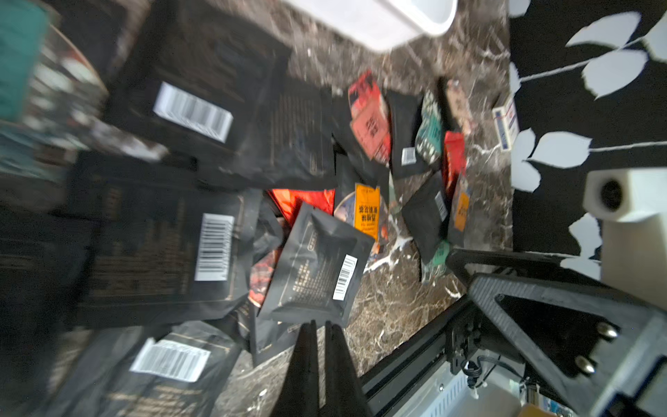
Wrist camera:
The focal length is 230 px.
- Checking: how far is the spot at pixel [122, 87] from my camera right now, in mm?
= 116
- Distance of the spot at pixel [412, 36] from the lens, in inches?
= 7.7
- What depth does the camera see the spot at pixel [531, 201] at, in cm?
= 56.3
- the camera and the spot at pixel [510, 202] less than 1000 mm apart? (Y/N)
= Y
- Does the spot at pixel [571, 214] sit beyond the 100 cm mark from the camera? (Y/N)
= N
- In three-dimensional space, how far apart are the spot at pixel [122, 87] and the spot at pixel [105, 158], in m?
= 0.034
